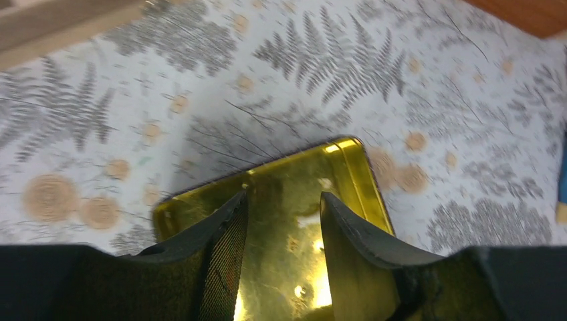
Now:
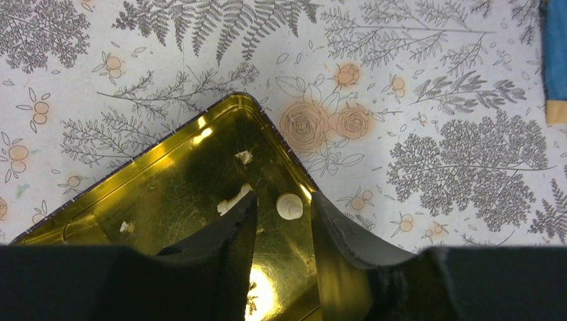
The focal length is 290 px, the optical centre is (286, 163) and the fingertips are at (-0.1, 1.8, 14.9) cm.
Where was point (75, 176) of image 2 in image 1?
[188, 161]
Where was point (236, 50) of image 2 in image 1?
[338, 99]
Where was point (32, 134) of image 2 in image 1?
[166, 119]
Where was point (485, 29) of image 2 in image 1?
[523, 135]
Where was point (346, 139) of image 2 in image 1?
[402, 190]
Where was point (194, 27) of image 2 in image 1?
[312, 73]
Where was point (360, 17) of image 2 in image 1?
[435, 100]
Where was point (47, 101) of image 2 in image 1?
[186, 97]
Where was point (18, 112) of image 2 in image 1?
[162, 99]
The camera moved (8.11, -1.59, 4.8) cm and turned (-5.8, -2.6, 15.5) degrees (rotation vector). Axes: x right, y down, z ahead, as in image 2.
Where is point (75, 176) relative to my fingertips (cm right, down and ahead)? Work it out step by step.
In image 1: (188, 161)
Lens distortion: small
Corrected for the turn = (188, 161) rotated by (5.8, 2.6, -15.5) degrees = (201, 156)
Disparity in x = 201 − 75 = 126 px
Pixels from centre = 201 − 286 = -85 px
Depth = (focal length × move right − pixels from centre × move ahead) ÷ disparity = (290 × 8.11 − (-85) × 4.8) ÷ 126 = (2351.9 − (-408)) ÷ 126 = 2759.9 ÷ 126 = 21.9 cm
Right of the camera ≈ -16.1 cm
Down from the camera ≈ 1.0 cm
From the fingertips = (right, down, depth) − fingertips = (-16.1, 1.0, 21.9) − (-0.1, 1.8, 14.9) = (-16.0, -0.8, 7.0) cm
Between the fingers? no
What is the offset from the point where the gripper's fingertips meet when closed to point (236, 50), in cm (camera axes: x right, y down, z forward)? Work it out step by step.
In image 1: (338, 99)
Lens distortion: small
Corrected for the turn = (338, 99) rotated by (5.8, 2.6, -15.5) degrees = (329, 53)
Disparity in x = 329 − 236 = 93 px
Pixels from centre = 329 − 286 = 43 px
Depth = (focal length × move right − pixels from centre × move ahead) ÷ disparity = (290 × 8.11 − 43 × 4.8) ÷ 93 = (2351.9 − 206.4) ÷ 93 = 2145.5 ÷ 93 = 23.1 cm
Right of the camera = (x − centre x) × depth ÷ focal length = (236 − 286) × 23.1 ÷ 290 = -4.0 cm
Down from the camera = (y − centre y) × depth ÷ focal length = (50 − 163) × 23.1 ÷ 290 = -9.0 cm
From the fingertips = (right, down, depth) − fingertips = (-4.0, -9.0, 23.1) − (-0.1, 1.8, 14.9) = (-3.9, -10.8, 8.2) cm
Between the fingers? no
